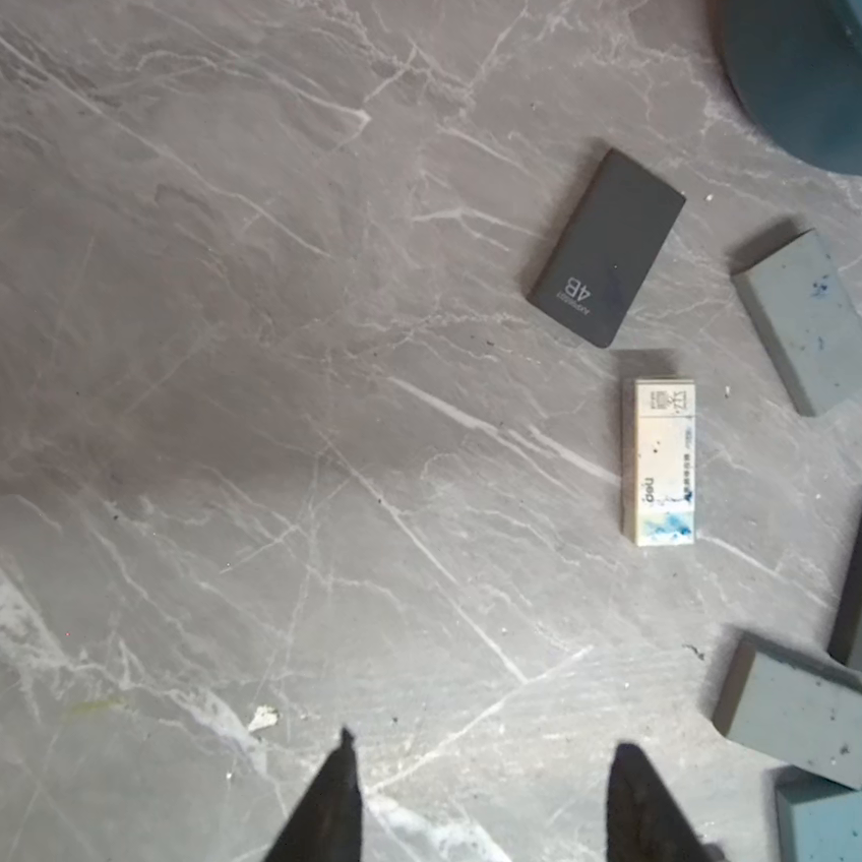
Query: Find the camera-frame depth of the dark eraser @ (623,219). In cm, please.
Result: Around 18.4 cm.
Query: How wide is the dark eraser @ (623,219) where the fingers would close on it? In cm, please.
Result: Maybe 2.4 cm.
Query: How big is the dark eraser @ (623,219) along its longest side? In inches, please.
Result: Maybe 1.8 in.
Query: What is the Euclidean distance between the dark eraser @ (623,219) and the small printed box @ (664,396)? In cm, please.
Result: About 4.6 cm.
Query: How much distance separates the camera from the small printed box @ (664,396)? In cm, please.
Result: It's about 18.4 cm away.
